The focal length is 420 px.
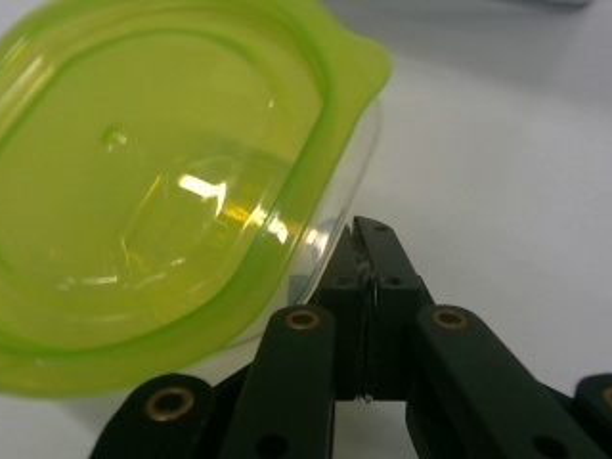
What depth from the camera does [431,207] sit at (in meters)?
0.134

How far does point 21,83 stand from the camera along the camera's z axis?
19.9 cm

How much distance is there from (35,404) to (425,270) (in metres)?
0.124

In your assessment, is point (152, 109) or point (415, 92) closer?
point (415, 92)

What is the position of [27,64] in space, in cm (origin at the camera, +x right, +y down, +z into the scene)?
(-13.6, -8.1, 20.4)

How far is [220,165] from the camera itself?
15.6cm

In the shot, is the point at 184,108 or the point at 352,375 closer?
the point at 352,375

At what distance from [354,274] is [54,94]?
18.0cm

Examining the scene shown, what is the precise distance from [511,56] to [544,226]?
68 mm

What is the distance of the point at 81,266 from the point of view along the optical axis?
15.2 centimetres

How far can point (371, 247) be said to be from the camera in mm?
93

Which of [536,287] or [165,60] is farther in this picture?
[165,60]

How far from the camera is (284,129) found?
0.158 meters

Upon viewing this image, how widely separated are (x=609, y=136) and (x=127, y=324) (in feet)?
0.539

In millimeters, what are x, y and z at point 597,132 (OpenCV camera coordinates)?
(95, -31, 132)

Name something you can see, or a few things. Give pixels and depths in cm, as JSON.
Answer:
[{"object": "translucent green lid", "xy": [121, 180], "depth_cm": 16.6}]

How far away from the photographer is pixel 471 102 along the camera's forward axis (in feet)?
0.480

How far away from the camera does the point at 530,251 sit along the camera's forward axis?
122mm
